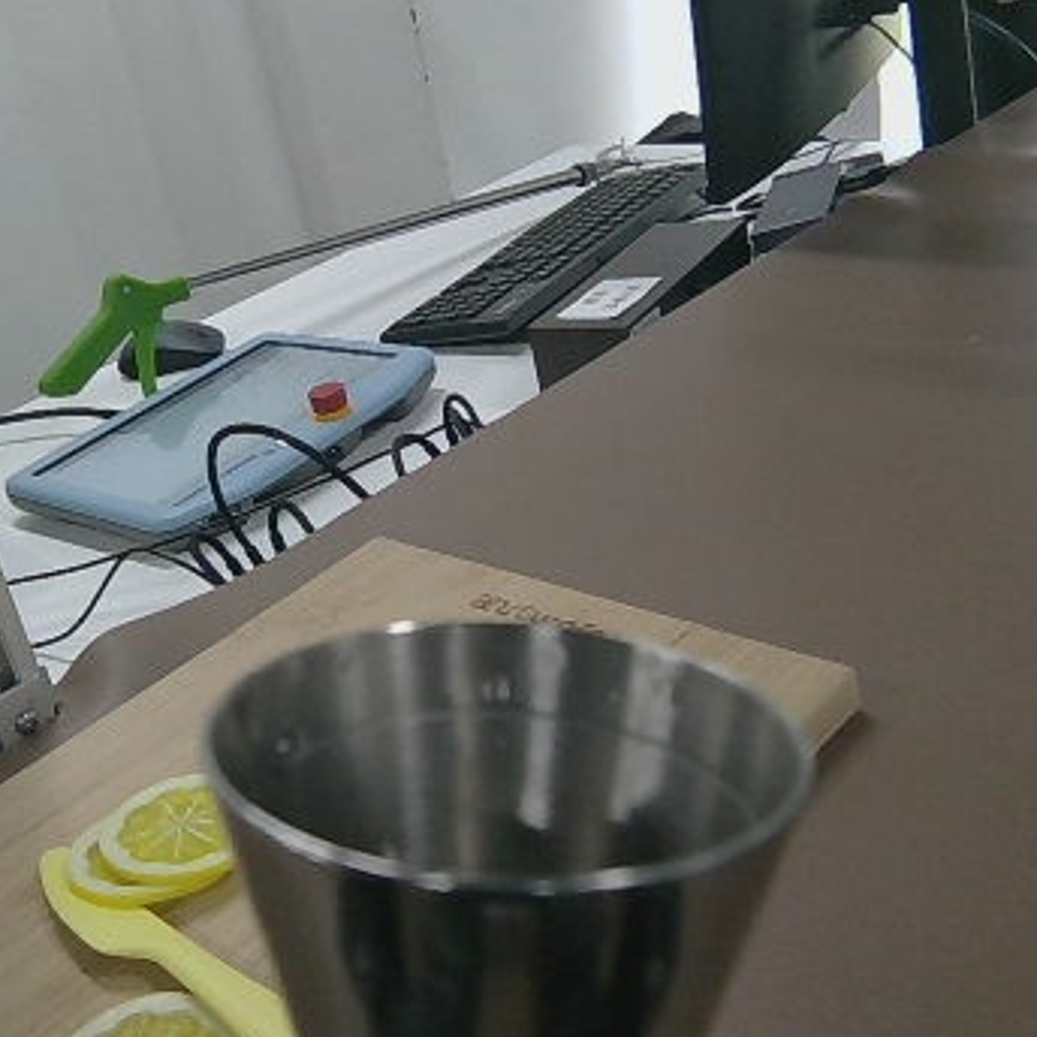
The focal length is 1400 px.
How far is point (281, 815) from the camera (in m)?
0.203
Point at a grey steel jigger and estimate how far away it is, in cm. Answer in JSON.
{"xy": [504, 830], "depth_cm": 21.1}
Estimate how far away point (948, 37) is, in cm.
107.5
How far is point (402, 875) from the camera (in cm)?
15.4
